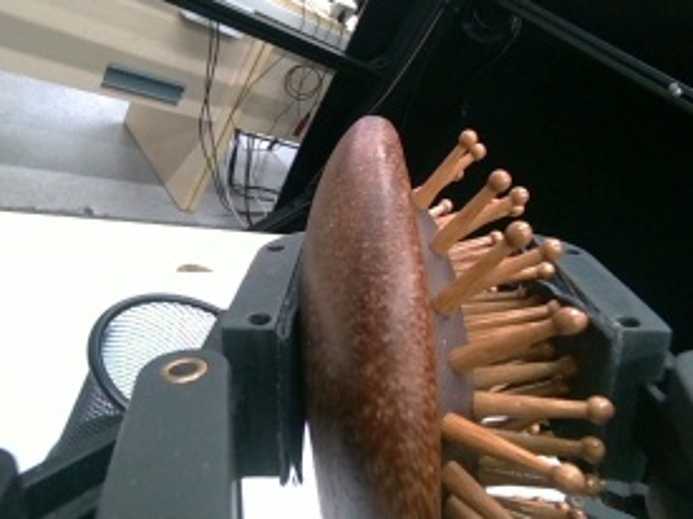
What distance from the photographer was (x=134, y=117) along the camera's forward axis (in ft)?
6.588

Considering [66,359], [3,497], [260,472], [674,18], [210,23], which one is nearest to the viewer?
[3,497]

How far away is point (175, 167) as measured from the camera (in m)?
1.800

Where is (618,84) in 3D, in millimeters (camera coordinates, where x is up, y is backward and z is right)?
(390, -1184, 605)

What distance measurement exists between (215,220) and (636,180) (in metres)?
1.240

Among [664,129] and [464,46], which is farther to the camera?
[464,46]

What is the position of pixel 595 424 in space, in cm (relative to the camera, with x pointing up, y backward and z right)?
(-2.4, -8.0, 3.7)

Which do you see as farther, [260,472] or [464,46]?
[464,46]

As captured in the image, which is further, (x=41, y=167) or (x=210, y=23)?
(x=41, y=167)

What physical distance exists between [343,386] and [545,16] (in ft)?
4.508

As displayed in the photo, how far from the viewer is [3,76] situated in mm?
1886

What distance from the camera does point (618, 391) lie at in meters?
0.079

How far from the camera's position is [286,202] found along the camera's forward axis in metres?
1.610

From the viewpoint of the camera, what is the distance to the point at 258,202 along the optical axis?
6.550 feet

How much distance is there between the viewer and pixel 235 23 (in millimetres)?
1108

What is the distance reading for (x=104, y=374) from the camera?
227 millimetres

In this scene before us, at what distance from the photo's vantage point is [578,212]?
1.265m

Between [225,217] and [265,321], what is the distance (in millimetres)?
1831

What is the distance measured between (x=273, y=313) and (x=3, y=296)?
0.351 metres

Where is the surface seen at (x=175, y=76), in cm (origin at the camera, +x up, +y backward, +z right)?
(49.2, -147.0, -46.0)

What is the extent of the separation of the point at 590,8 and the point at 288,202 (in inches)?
36.36

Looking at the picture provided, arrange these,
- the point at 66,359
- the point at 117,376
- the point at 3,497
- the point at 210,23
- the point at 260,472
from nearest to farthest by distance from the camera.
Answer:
the point at 3,497
the point at 260,472
the point at 117,376
the point at 66,359
the point at 210,23

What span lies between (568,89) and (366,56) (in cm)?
50.6
